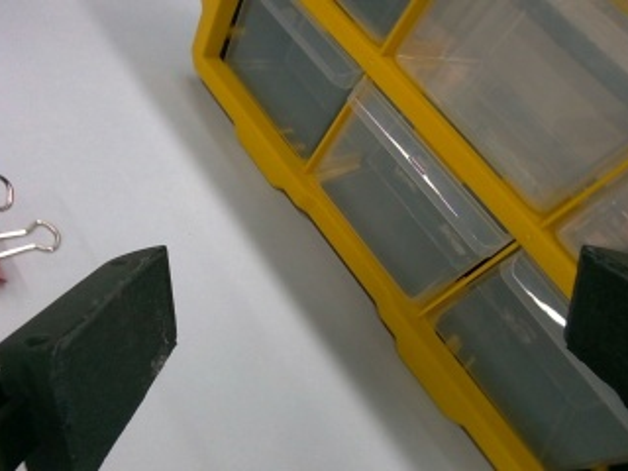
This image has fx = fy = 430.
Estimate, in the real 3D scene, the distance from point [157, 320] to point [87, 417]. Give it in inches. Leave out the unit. 0.9
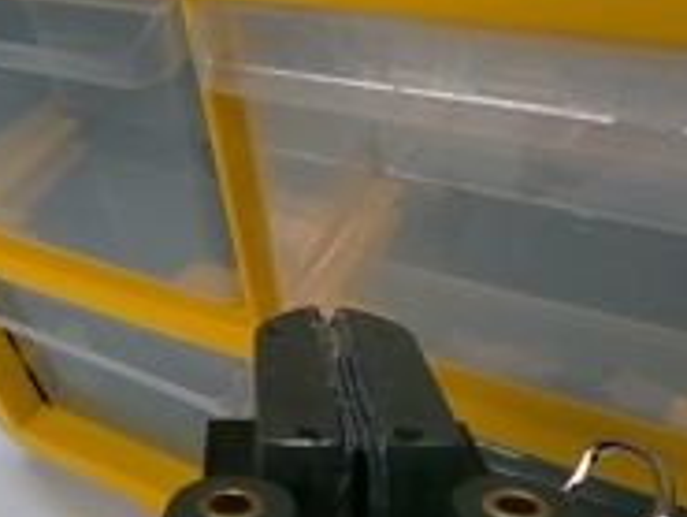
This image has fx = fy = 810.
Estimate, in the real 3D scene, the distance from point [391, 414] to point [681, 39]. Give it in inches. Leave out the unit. 2.5
